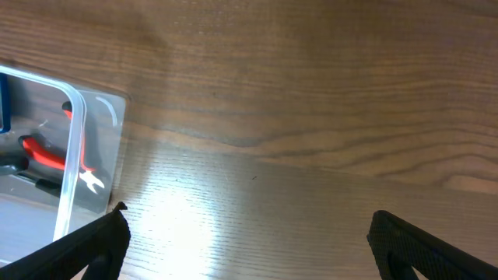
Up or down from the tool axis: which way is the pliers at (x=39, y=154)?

down

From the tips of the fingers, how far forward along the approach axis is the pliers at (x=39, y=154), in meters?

0.187m

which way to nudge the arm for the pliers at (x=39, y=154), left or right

left

